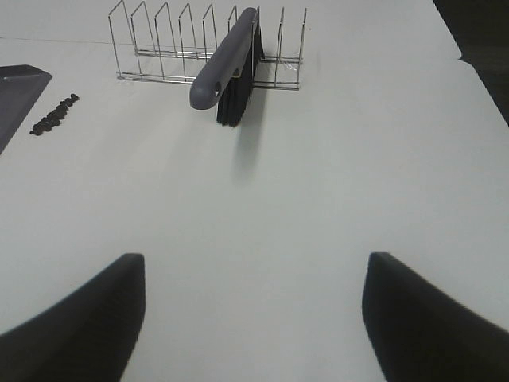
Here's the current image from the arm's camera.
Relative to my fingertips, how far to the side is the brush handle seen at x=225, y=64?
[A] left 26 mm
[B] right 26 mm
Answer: A
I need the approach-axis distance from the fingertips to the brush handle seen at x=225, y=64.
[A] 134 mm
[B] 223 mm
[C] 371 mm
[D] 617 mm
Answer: C
